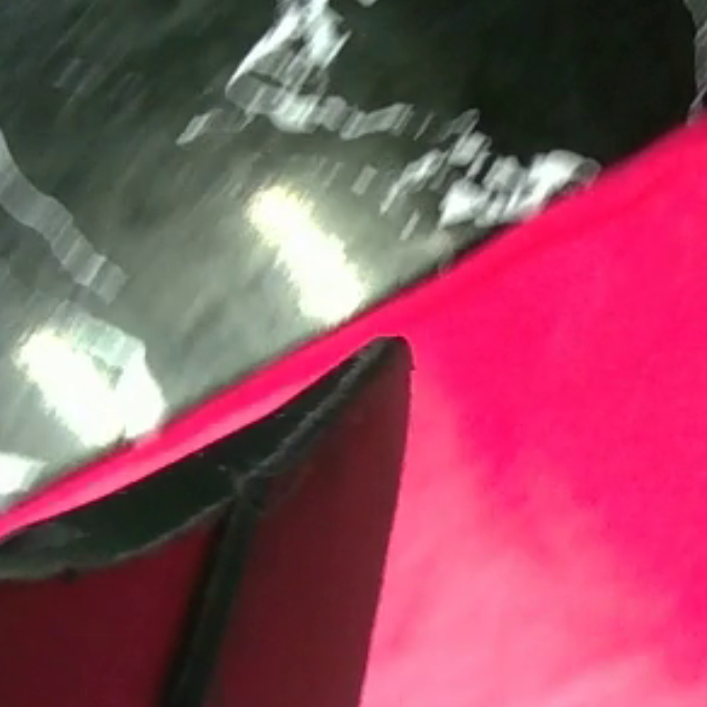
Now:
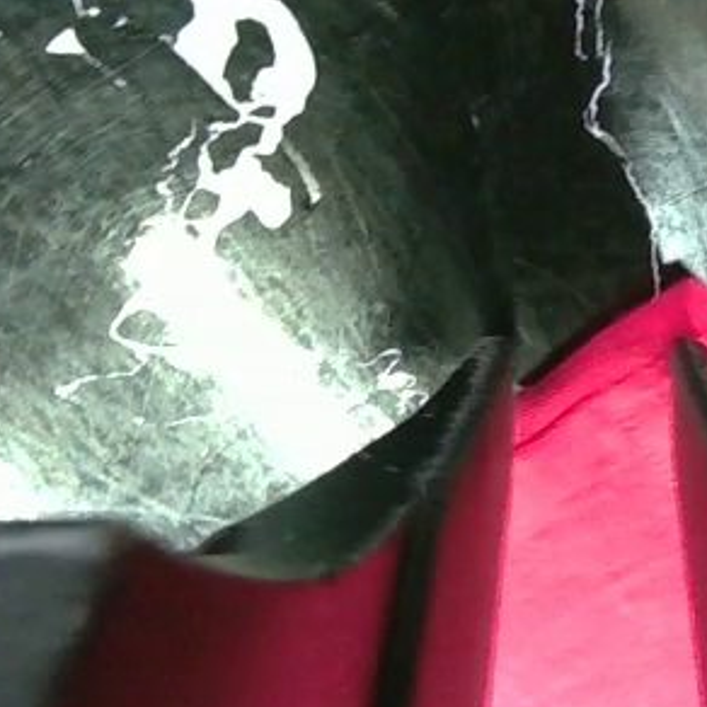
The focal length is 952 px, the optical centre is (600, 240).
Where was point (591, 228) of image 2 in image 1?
[645, 25]
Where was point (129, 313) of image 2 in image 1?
[242, 74]
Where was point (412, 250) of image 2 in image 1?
[486, 33]
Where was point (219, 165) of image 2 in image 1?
out of view
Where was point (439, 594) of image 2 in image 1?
on the gripper
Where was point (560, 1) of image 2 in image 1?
out of view
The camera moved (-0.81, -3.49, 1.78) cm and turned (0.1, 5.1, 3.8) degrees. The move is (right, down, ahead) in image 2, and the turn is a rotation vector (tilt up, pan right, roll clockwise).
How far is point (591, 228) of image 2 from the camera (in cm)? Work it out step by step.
Same point in image 1: (645, 25)
Lens distortion: small
With the camera's turn undone = (645, 25) rotated by (-0.1, -5.1, -3.8) degrees = (546, 27)
Parallax in y = 27 − 228 = -201 px
Pixels from centre = 27 − 240 = -213 px
Depth = (focal length × move down − pixels from centre × move ahead) ÷ parallax = (952 × (-3.49) − (-213) × 1.78) ÷ (-201) = (-3322.48 − (-379.14)) ÷ (-201) = -2943.34 ÷ (-201) = 14.6 cm
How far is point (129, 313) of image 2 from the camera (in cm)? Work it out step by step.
Same point in image 1: (242, 74)
Lens distortion: small
With the camera's turn undone = (242, 74) rotated by (-0.1, -5.1, -3.8) degrees = (131, 97)
Parallax in y = 97 − 313 = -216 px
Pixels from centre = 97 − 240 = -143 px
Depth = (focal length × move down − pixels from centre × move ahead) ÷ parallax = (952 × (-3.49) − (-143) × 1.78) ÷ (-216) = (-3322.48 − (-254.54)) ÷ (-216) = -3067.94 ÷ (-216) = 14.2 cm
